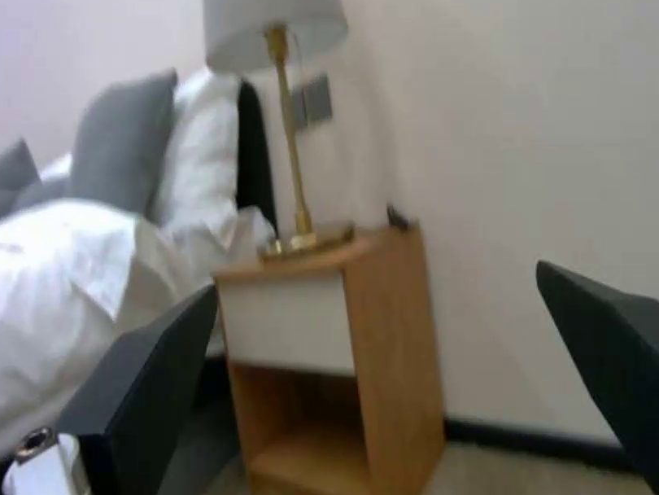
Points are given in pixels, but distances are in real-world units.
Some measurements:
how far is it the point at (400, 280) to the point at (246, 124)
63.0 centimeters or so.

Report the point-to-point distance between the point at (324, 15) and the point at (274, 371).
roughly 67.3 centimeters

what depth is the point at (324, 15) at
The depth is 80.4 centimeters.

